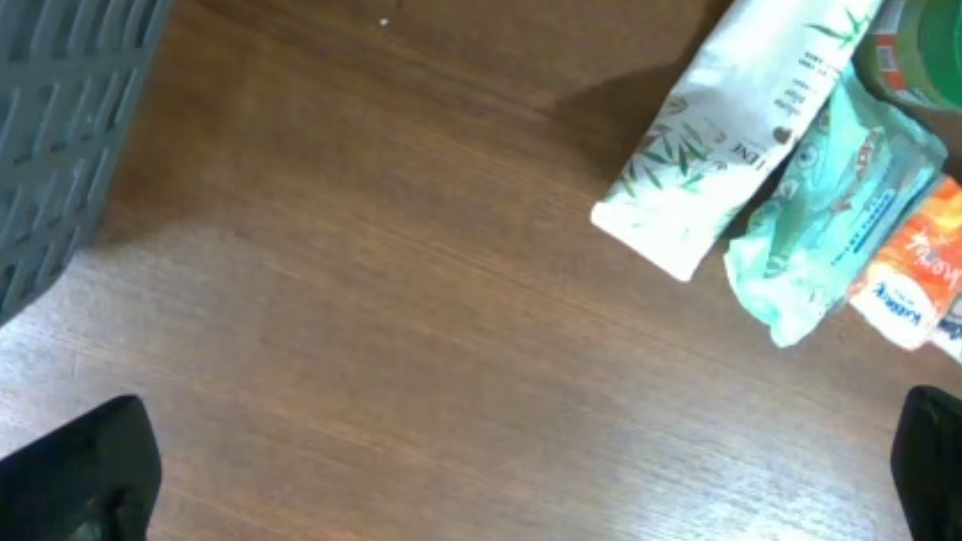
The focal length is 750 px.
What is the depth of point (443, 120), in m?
0.362
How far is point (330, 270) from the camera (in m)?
0.371
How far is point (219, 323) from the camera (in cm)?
37.3
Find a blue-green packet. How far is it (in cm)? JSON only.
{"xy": [868, 157], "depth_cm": 33.0}
